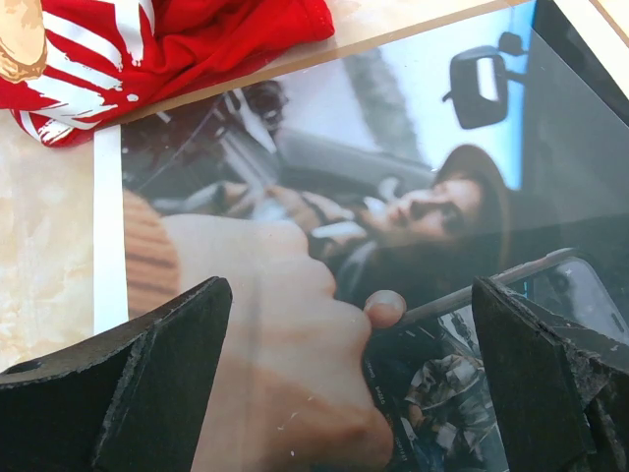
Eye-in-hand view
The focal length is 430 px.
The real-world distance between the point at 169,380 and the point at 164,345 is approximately 0.9 cm.
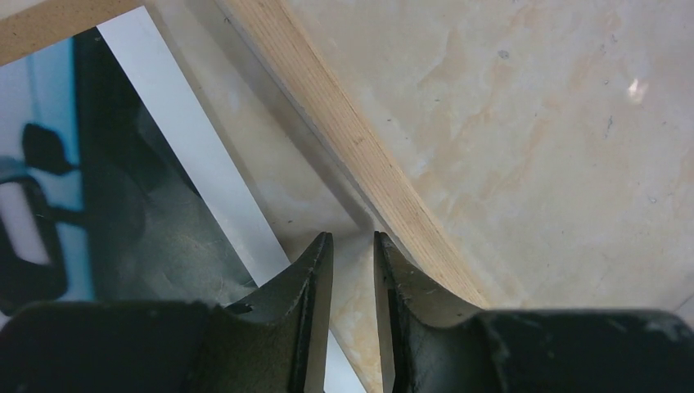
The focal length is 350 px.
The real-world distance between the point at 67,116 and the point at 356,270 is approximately 12.3 cm.
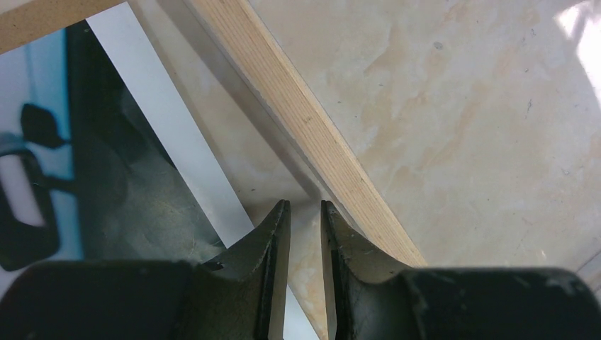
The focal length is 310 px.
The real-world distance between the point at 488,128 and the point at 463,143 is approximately 1.7 cm.
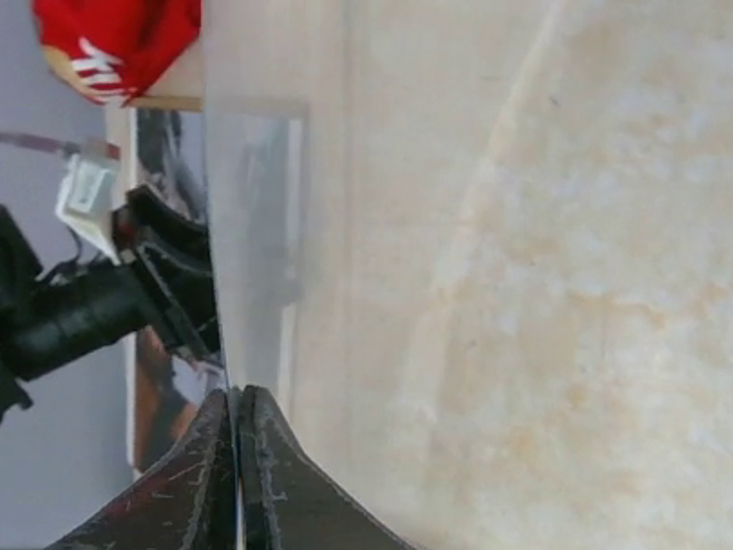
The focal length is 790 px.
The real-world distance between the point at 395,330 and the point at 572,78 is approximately 19.2 cm.
